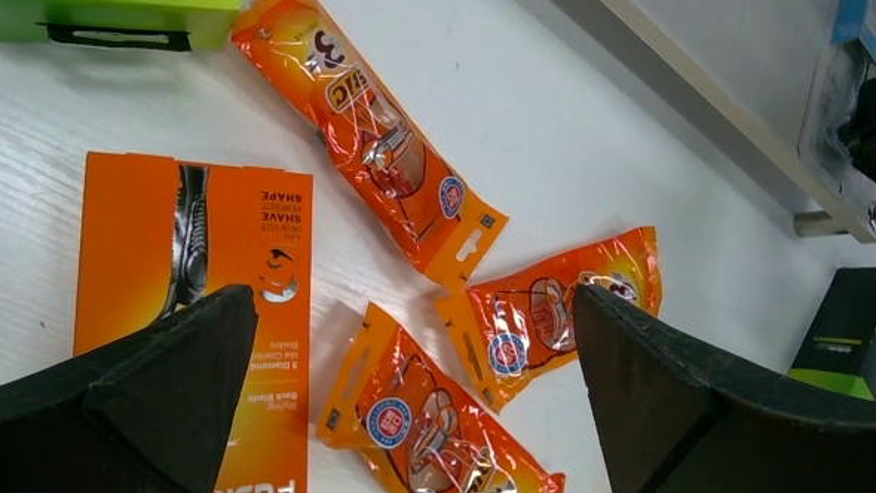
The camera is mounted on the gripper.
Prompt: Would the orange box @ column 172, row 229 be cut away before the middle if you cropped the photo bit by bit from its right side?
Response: no

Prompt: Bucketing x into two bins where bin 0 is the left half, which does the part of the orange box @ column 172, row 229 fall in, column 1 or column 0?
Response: column 0

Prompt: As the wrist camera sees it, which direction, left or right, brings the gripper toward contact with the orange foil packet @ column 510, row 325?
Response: right

